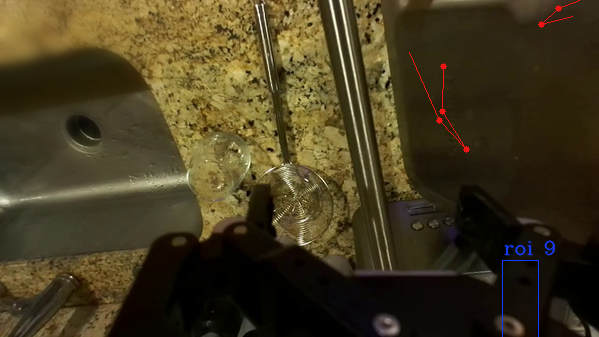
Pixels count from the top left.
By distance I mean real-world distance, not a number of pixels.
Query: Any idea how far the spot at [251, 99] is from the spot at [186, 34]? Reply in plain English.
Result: The estimated distance from the spot at [186, 34] to the spot at [251, 99] is 130 mm.
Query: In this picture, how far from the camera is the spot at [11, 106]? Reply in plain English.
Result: Seen from the camera, the spot at [11, 106] lies at a depth of 880 mm.
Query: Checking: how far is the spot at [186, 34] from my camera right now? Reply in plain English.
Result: Along the camera's viewing axis, the spot at [186, 34] is 499 mm out.
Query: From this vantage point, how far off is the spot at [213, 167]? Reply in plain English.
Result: Relative to the camera, the spot at [213, 167] sits at a depth of 599 mm.
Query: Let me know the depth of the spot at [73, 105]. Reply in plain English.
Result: The spot at [73, 105] sits 867 mm from the camera.
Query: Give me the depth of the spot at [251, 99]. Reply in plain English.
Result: Along the camera's viewing axis, the spot at [251, 99] is 539 mm out.
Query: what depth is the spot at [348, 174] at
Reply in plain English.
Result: Relative to the camera, the spot at [348, 174] sits at a depth of 588 mm.
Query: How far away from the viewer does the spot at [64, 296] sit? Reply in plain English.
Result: The spot at [64, 296] lies at roughly 776 mm from the camera.
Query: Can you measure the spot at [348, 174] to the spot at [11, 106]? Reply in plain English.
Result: The spot at [348, 174] and the spot at [11, 106] sit about 889 mm from each other.
